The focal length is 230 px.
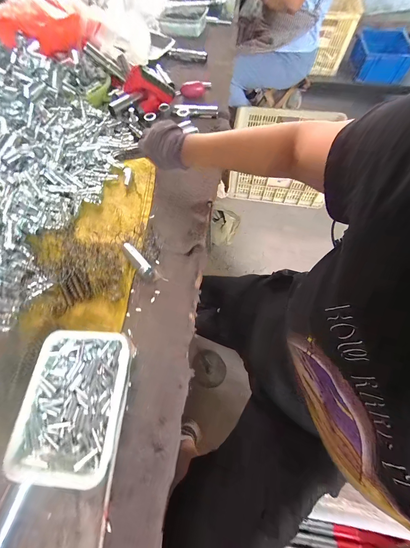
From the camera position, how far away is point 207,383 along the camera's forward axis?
33.23 inches

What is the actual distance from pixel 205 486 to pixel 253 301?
36.8cm

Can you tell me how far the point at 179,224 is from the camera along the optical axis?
18.61 inches

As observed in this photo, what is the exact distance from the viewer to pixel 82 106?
56.4 centimetres

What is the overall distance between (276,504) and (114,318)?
0.445 metres

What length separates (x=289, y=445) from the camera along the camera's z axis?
49.0cm

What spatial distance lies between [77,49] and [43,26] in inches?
3.05

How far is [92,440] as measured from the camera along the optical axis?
0.925 feet

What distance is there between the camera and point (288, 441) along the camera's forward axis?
0.496 meters

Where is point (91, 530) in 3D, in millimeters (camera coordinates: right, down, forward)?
(-137, 308, 261)

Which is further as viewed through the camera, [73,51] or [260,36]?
[260,36]

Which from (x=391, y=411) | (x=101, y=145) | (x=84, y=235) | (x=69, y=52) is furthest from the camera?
(x=69, y=52)

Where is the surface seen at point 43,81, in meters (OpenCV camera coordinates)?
(-0.392, -0.464, 0.549)

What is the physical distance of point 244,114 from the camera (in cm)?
118.5

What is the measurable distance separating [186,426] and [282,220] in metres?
1.005

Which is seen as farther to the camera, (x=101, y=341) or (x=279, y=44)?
(x=279, y=44)

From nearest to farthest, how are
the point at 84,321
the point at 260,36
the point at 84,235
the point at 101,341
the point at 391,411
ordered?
the point at 391,411, the point at 101,341, the point at 84,321, the point at 84,235, the point at 260,36

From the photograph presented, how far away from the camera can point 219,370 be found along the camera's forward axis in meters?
0.869

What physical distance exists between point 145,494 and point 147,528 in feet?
0.105

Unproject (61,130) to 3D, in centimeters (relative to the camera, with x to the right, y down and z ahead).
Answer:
(-31.6, -31.3, 49.5)

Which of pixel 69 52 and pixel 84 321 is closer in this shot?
pixel 84 321

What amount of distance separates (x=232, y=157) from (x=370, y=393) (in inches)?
15.12

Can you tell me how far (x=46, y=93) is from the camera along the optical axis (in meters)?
0.548
